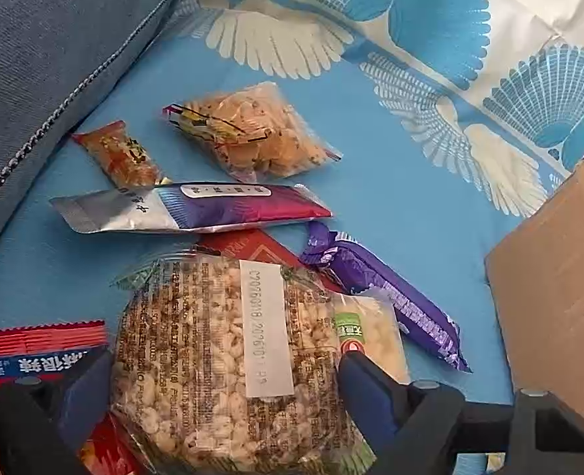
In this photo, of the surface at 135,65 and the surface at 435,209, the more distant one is the surface at 435,209.
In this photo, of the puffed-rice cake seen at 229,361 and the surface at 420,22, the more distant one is the surface at 420,22.
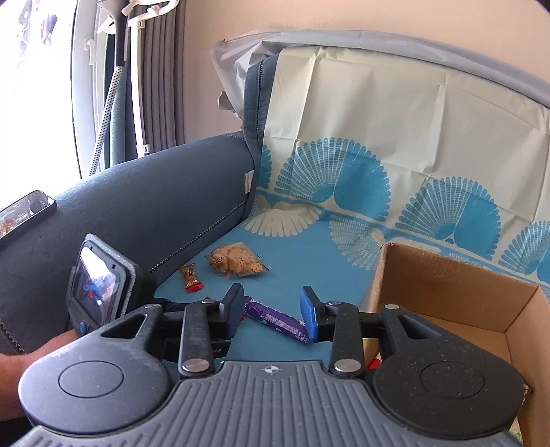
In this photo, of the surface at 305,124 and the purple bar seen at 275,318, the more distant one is the surface at 305,124.
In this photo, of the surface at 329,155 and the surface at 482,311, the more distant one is the surface at 329,155.
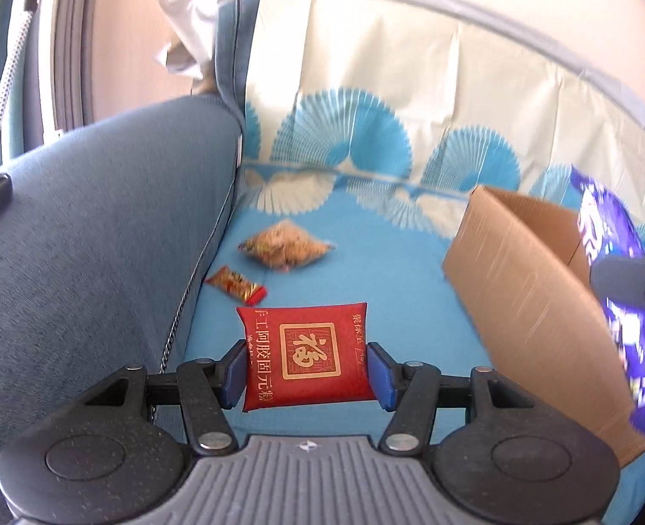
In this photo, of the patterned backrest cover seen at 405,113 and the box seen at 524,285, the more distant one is the patterned backrest cover.
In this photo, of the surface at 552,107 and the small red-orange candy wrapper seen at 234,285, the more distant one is the surface at 552,107.
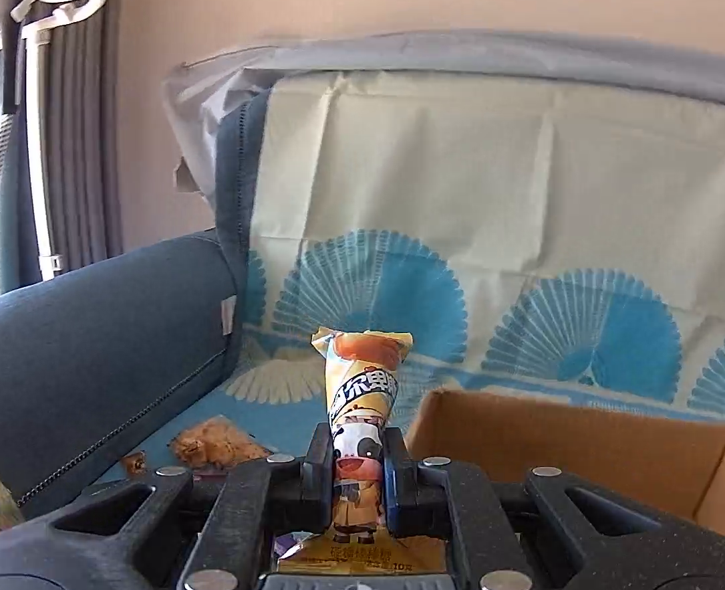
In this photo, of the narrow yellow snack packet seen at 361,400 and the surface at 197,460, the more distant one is the surface at 197,460.
